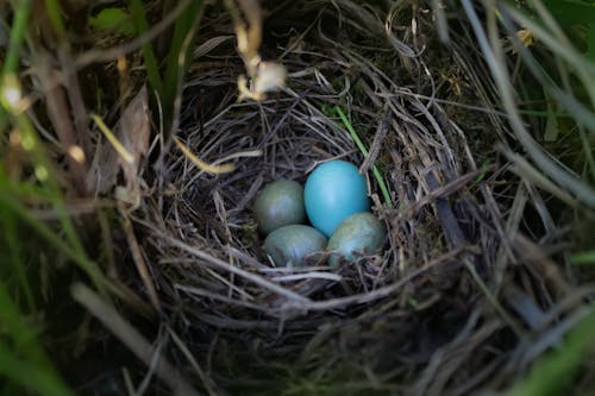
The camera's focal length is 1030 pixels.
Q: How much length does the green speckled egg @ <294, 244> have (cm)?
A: Probably 1.9 cm.
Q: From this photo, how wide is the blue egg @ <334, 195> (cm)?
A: Approximately 2.1 cm.
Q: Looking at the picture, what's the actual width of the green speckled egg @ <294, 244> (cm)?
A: 1.3 cm, roughly.
